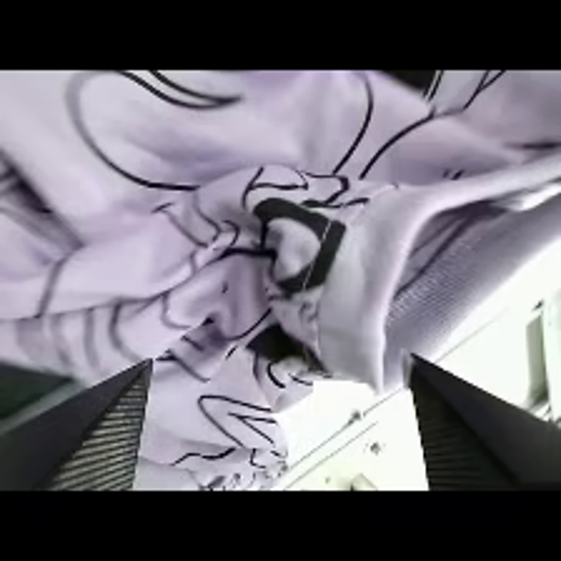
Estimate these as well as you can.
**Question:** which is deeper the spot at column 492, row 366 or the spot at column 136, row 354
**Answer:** The spot at column 492, row 366

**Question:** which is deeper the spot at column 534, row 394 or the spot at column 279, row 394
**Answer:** The spot at column 534, row 394

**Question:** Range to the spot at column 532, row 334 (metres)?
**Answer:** 0.483 metres

